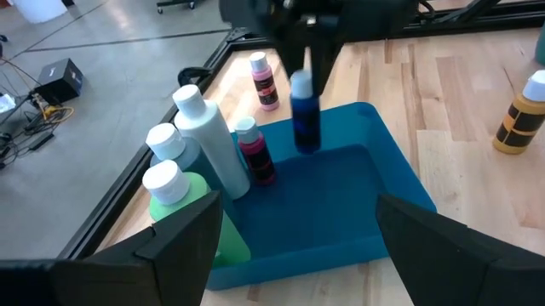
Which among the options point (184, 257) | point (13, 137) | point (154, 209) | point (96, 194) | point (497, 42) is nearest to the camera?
point (184, 257)

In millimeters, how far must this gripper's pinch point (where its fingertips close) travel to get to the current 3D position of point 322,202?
246

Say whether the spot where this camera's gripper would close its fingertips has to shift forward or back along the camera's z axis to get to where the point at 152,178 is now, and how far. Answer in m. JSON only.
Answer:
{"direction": "forward", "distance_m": 0.088}

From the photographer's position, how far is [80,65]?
331.8 cm

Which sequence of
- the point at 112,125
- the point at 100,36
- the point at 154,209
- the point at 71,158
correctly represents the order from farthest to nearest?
the point at 100,36, the point at 112,125, the point at 71,158, the point at 154,209

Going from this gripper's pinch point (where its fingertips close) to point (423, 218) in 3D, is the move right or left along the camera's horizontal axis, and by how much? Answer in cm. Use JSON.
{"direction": "right", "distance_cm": 3.4}

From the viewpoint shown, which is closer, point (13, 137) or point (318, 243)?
point (318, 243)

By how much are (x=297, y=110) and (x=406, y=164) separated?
12.6cm

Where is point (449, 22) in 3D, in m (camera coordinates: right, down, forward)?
(0.339, -0.259, 0.531)

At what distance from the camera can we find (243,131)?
1.039 feet

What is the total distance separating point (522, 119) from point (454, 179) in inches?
3.71

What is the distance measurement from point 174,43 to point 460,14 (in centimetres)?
320.5

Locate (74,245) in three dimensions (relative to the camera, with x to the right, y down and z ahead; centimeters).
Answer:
(-26.7, 12.0, 36.3)

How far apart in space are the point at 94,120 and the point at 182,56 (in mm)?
1076

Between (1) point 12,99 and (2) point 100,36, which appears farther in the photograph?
(2) point 100,36

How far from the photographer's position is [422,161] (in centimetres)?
35.7

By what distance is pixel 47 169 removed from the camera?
206.1cm

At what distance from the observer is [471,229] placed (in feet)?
0.241

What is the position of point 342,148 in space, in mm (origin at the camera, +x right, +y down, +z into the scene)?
(98, -10, 399)

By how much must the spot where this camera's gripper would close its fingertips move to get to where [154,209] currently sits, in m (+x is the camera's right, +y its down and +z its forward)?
(-0.103, 0.023, 0.103)

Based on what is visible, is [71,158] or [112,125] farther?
[112,125]

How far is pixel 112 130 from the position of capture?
7.324 ft

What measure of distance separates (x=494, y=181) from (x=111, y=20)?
5293 millimetres

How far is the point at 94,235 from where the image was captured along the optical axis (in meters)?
0.372

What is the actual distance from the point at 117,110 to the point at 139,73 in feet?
2.013

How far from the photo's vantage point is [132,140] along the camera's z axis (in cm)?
207.8

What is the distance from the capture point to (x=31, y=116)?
8.740 feet
